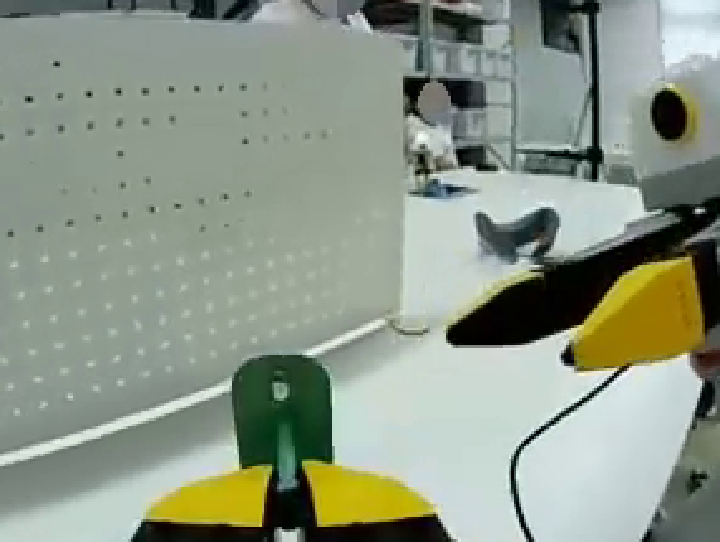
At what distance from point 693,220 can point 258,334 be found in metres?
0.44

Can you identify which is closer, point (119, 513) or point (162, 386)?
point (119, 513)

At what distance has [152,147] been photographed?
0.42 meters

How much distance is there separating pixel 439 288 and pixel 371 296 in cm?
19.5

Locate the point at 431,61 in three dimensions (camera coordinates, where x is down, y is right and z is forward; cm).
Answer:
(-154.5, 57.5, 376.2)

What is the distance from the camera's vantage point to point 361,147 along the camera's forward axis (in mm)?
613

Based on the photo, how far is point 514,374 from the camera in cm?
57.9

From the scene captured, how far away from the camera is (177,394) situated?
0.50m

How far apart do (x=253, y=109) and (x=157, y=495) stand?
36.2cm

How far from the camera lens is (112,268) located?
0.42 meters

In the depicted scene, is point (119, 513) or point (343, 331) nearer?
point (119, 513)

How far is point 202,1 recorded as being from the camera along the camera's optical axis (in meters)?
2.87

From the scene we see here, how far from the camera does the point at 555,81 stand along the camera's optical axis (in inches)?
198.35

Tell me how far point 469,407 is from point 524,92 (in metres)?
5.37

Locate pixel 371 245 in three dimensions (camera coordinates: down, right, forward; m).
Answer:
(-0.031, 0.014, 0.663)

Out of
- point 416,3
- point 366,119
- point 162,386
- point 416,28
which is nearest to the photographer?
point 162,386

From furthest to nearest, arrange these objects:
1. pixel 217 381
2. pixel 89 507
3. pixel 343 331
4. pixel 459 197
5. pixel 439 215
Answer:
1. pixel 459 197
2. pixel 439 215
3. pixel 343 331
4. pixel 217 381
5. pixel 89 507

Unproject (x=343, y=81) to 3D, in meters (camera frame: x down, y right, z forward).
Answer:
(-0.210, -0.015, 0.570)

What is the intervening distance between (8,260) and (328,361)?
0.37 metres

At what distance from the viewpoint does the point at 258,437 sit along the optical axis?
0.13 meters

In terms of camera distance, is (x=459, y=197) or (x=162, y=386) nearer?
(x=162, y=386)

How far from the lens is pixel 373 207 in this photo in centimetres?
65.1

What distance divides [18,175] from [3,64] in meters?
0.09
